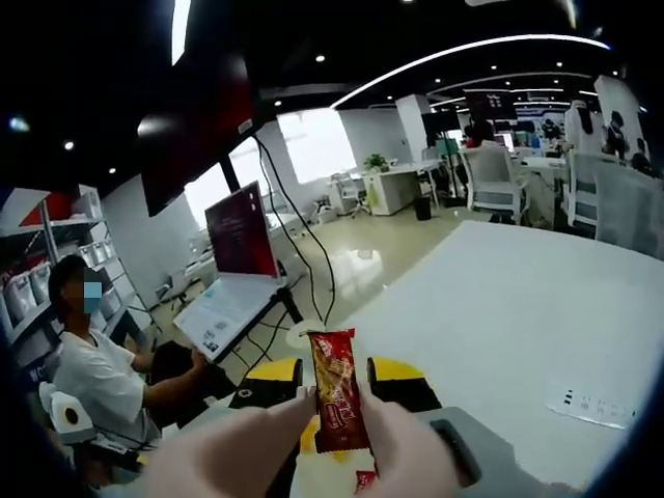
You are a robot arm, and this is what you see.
distant one of the spot at pixel x=468, y=231, the spot at pixel x=275, y=125:
the spot at pixel x=275, y=125
farther from camera (the spot at pixel x=399, y=167 vs the spot at pixel x=419, y=227):
the spot at pixel x=399, y=167
the spot at pixel x=349, y=98 observed depth:
4.13 metres
the spot at pixel x=325, y=229 depth from viewpoint:
4.10 metres
point-to-point distance the spot at pixel x=325, y=229–the spot at pixel x=419, y=227:
1.84 metres
straight-line distance the spot at pixel x=468, y=231 to the spot at pixel x=349, y=98:
4.99 metres
the spot at pixel x=178, y=234 observed depth:
3.23 metres
